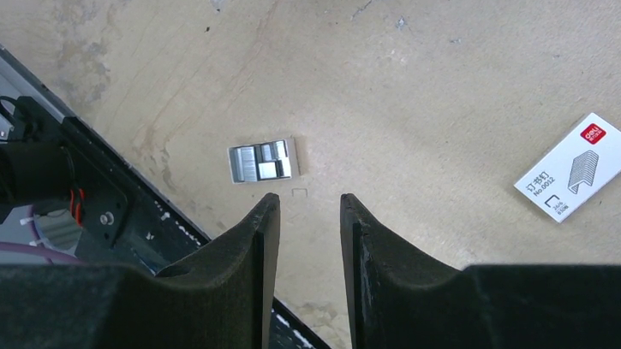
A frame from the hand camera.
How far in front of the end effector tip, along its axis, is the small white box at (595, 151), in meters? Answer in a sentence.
That'd be 0.042 metres.
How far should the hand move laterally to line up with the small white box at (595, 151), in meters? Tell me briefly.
Best guess: 0.148 metres to the right.
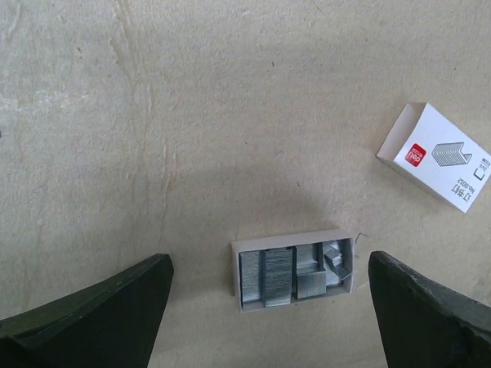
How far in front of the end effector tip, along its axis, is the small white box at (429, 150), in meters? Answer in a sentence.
That'd be 0.042 metres.
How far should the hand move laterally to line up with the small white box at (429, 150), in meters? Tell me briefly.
Best guess: 0.072 metres to the right.
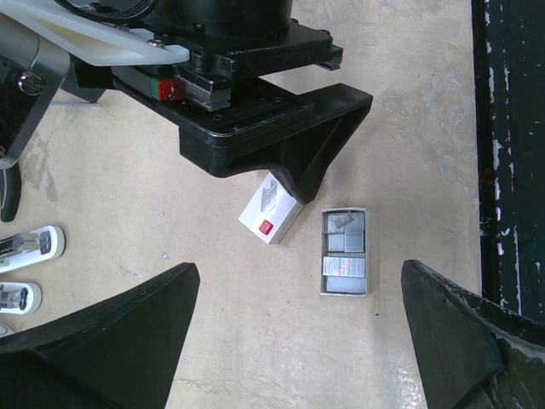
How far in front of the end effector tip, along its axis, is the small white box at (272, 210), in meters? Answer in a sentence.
That'd be 0.084 metres.
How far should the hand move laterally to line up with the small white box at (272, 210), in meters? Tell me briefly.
Best guess: 0.024 metres to the left.
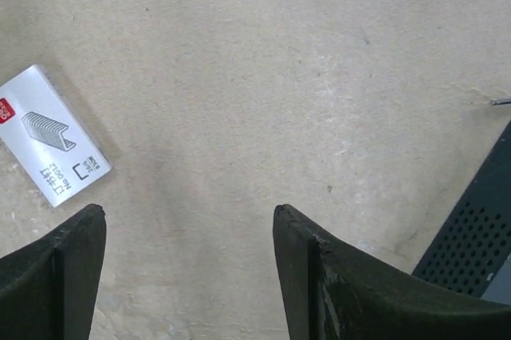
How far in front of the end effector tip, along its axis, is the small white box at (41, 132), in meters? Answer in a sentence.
That'd be 0.044 metres.
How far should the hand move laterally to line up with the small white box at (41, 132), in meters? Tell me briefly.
Best guess: 0.062 metres to the left.
